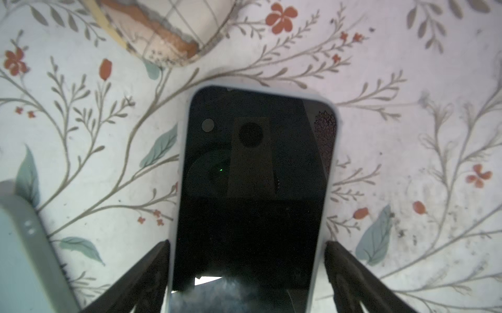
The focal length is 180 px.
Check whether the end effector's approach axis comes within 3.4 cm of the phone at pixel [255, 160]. no
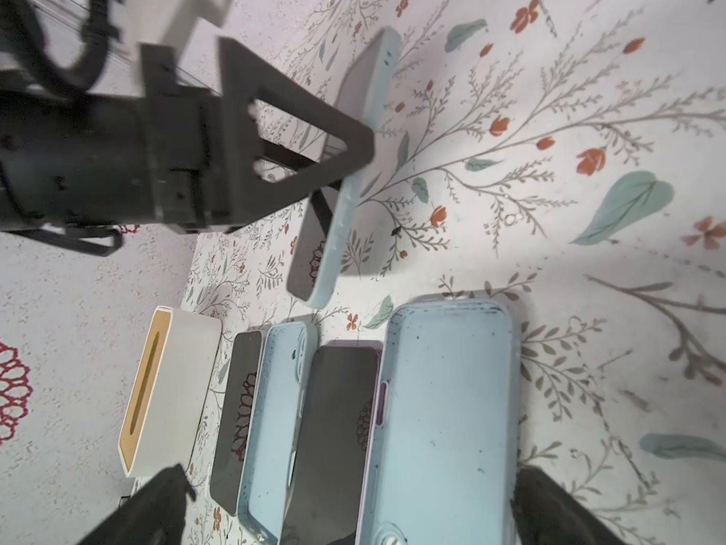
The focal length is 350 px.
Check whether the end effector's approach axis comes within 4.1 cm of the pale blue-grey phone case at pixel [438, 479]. no
